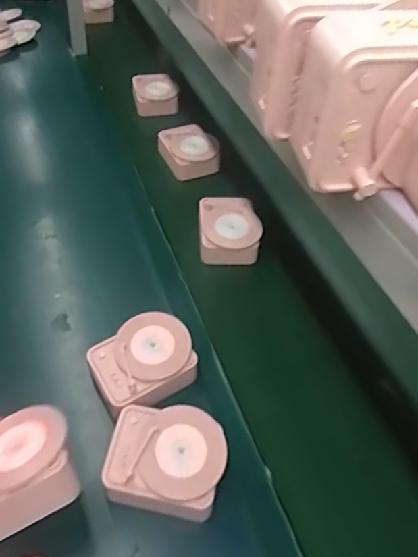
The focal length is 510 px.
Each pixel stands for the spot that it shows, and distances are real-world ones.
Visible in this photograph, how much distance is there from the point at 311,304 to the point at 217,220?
23.5 centimetres

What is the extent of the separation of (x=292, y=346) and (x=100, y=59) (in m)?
0.958

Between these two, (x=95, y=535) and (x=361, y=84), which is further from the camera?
(x=95, y=535)

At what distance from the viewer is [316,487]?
2.906 ft

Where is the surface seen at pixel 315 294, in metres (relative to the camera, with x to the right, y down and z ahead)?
(0.194, 0.025, 0.966)

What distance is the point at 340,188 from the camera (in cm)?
31.4

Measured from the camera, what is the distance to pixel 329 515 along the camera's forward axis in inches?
34.06

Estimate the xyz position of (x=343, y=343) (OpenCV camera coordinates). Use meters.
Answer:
(0.231, 0.106, 0.932)

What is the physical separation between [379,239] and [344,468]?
634 millimetres

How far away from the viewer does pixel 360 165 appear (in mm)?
305

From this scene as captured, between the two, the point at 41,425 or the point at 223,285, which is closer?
the point at 41,425

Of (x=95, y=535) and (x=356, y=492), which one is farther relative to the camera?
(x=356, y=492)

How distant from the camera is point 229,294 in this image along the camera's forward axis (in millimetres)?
1007

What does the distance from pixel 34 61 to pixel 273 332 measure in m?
1.023

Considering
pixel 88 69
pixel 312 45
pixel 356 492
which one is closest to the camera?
pixel 312 45

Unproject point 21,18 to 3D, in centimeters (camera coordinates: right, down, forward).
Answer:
(-58.6, -80.9, 147.6)

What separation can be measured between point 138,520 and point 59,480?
0.149 metres

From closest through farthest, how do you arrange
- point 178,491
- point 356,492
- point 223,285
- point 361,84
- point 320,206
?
point 361,84 < point 320,206 < point 178,491 < point 356,492 < point 223,285

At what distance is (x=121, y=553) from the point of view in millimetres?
618

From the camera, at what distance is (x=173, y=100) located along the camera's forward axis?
1181mm

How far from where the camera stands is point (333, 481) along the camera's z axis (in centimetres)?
87.5

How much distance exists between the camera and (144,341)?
716 mm

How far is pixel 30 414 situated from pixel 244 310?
492mm
